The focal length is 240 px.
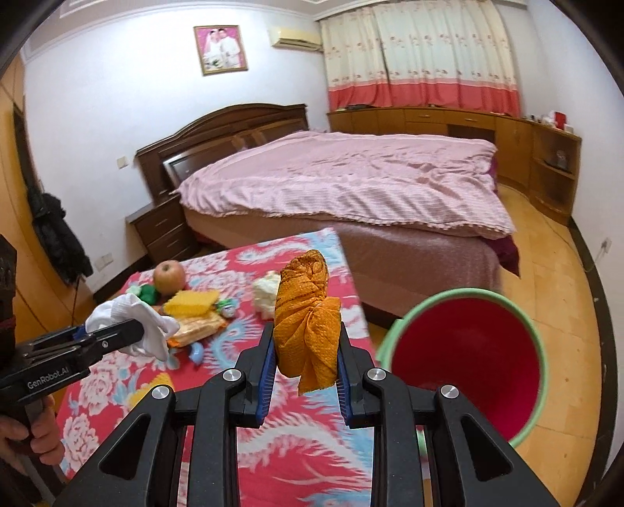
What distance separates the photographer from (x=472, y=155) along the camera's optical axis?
3.297ft

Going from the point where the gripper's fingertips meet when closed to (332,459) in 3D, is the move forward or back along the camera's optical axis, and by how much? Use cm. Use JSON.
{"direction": "forward", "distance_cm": 3.7}

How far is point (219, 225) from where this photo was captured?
1342 mm

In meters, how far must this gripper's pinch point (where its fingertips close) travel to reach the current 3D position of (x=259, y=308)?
0.211

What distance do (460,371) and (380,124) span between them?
10.136ft

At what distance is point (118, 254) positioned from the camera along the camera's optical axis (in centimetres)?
159.4

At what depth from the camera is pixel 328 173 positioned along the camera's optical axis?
45.17 inches

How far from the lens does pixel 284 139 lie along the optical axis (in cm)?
220.6

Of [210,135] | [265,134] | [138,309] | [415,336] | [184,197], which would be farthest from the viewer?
[265,134]

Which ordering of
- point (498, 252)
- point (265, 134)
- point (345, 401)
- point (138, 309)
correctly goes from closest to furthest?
point (345, 401) < point (138, 309) < point (498, 252) < point (265, 134)

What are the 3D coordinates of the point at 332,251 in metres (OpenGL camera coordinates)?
(0.048, 0.028, -0.443)

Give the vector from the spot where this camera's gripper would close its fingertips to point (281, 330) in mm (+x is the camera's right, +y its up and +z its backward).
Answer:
(-12, 8, 26)

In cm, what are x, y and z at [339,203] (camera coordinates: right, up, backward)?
(11.3, 21.8, -80.9)

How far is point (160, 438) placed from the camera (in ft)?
0.142

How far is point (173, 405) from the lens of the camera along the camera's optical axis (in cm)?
6.0

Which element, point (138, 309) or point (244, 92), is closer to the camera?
point (138, 309)

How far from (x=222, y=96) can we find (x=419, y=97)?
2.357 m

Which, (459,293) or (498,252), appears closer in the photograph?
(459,293)

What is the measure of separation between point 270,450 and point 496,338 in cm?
35.7

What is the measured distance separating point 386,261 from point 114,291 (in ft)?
7.084

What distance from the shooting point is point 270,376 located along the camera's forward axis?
8.6 centimetres

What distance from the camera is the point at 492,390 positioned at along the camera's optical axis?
0.958 ft

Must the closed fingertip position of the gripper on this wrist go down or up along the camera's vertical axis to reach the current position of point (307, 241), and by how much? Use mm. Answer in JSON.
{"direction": "up", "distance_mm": 90}

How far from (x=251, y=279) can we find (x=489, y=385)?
486 mm

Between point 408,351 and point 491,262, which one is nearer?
point 408,351

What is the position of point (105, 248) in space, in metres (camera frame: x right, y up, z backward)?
(-1.675, 0.154, -1.491)

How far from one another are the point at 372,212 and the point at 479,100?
280.8cm
